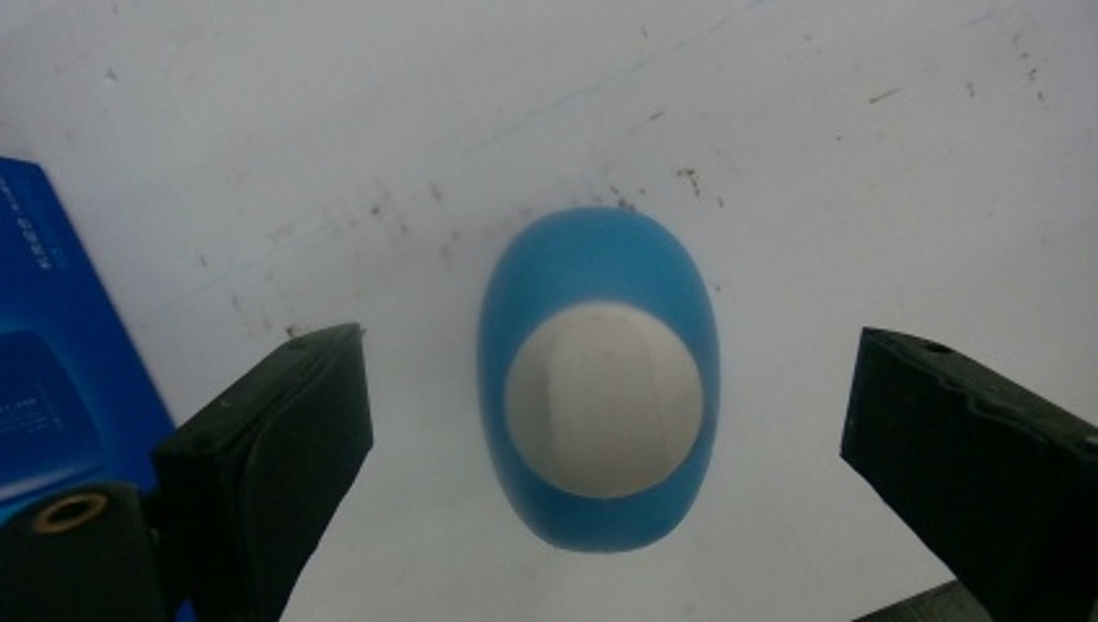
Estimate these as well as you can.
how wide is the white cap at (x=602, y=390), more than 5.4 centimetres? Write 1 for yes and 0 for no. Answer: 0
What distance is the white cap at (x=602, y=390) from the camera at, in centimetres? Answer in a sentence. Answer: Measured from the camera, the white cap at (x=602, y=390) is 8.6 centimetres away.
